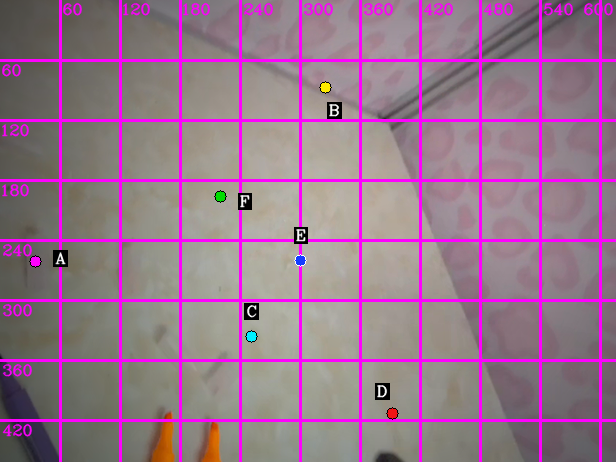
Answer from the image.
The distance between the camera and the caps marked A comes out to 12in.
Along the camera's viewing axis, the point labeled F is 20in out.
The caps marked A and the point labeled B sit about 25in from each other.
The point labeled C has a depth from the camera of 18in.
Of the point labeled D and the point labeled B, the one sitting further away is the point labeled B.
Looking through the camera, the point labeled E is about 23in away.
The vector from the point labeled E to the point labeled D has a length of 7in.
